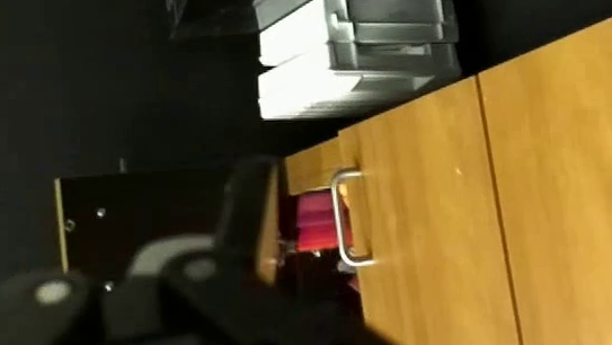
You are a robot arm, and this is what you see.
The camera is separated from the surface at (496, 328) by 63.8 cm.
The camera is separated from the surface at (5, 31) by 127.2 cm.
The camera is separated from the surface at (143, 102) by 129.3 cm.
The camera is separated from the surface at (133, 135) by 128.8 cm.
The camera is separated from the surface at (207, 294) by 11.1 cm.
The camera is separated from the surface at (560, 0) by 98.6 cm.
